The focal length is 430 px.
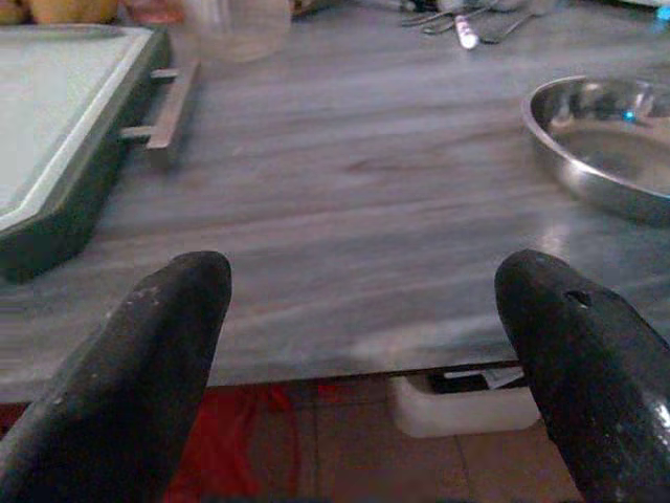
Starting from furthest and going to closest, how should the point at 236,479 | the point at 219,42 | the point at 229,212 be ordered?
the point at 236,479, the point at 219,42, the point at 229,212

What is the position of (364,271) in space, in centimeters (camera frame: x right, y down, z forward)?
(1.1, 0.9, 17.5)

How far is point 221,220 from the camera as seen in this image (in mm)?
200

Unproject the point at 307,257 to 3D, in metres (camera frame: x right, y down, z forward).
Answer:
(-0.013, 0.003, 0.182)

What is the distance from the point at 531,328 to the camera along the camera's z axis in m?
0.084

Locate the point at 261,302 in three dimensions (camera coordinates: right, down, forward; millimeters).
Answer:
(-30, 20, 163)

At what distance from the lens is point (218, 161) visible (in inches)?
9.35

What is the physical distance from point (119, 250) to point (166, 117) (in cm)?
10.2

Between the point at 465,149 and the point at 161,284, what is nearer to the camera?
the point at 161,284

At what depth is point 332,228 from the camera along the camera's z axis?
0.195 meters

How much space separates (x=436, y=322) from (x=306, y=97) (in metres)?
0.207

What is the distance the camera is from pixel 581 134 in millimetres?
259

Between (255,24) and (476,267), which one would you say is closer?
(476,267)

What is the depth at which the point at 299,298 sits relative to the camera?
0.540 feet

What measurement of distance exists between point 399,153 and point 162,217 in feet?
0.434

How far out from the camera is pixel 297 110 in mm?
288

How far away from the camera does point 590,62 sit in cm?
36.3

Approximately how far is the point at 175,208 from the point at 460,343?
0.145 metres

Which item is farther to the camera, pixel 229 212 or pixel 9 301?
pixel 229 212

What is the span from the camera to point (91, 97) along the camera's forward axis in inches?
9.87

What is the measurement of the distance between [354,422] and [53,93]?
77.5 centimetres

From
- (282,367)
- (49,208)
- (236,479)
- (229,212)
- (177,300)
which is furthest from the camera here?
(236,479)

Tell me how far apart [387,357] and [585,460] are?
86mm
